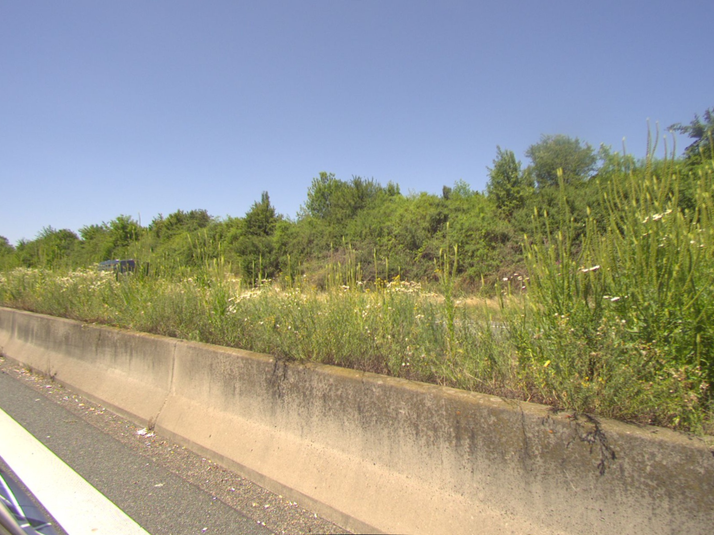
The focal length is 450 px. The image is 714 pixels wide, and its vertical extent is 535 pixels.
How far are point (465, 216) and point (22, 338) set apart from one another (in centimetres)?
2582

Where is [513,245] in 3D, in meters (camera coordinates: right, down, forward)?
(9.33, -1.28, 26.38)

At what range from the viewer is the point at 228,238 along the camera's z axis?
4783cm

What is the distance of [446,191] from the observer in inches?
1590

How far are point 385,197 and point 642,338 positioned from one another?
86.8 feet

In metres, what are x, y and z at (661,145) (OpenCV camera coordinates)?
(1.77, -0.69, 2.57)

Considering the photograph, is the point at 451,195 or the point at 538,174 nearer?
the point at 538,174

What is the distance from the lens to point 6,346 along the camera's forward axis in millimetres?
7996

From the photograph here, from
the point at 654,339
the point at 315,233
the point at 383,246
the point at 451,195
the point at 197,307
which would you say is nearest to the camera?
the point at 197,307

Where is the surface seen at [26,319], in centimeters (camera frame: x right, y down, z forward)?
(-562, 87, 760)

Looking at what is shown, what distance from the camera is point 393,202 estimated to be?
38461 millimetres

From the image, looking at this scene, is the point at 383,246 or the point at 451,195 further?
the point at 451,195

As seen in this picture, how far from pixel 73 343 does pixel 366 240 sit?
2997cm

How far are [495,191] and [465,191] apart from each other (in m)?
6.42

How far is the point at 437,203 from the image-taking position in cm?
3093

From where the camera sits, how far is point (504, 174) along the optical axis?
100 feet

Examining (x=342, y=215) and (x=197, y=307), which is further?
(x=342, y=215)

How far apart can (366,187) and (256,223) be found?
1330 centimetres

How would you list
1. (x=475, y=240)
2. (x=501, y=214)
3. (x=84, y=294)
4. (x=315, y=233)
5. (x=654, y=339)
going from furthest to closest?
(x=315, y=233), (x=501, y=214), (x=475, y=240), (x=654, y=339), (x=84, y=294)

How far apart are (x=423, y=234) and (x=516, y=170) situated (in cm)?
797

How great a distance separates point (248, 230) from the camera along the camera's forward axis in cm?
4623

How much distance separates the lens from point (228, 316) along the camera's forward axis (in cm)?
467

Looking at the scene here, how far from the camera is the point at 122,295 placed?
6.73 meters
